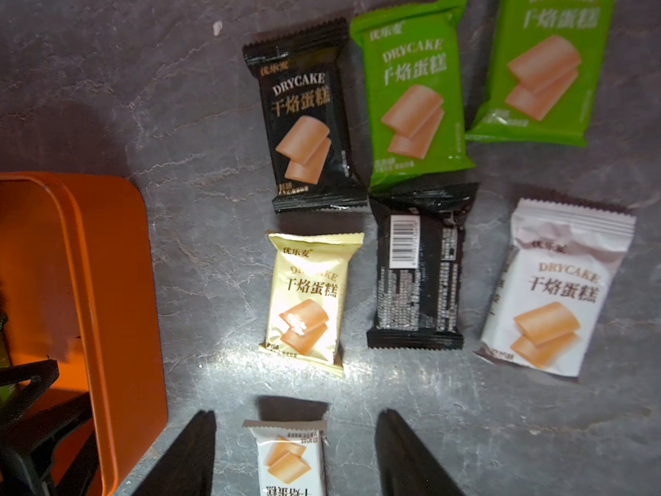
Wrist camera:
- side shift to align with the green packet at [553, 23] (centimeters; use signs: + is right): 11.4
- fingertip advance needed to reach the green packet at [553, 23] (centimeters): 10.1
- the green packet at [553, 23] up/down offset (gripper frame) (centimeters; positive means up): 11.3
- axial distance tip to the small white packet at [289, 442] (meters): 0.066
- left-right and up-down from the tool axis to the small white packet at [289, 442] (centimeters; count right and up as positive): -0.2, -10.2
